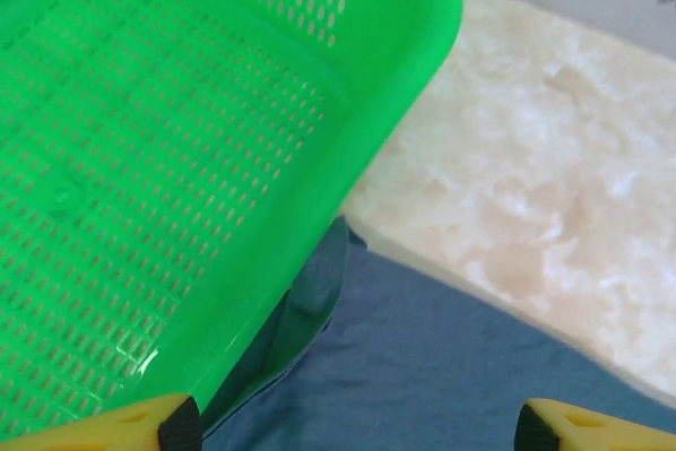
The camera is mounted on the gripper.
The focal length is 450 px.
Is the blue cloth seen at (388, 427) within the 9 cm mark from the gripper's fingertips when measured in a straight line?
no

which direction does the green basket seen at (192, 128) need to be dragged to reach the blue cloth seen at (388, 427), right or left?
right

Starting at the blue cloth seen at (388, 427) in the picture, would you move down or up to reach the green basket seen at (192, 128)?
up

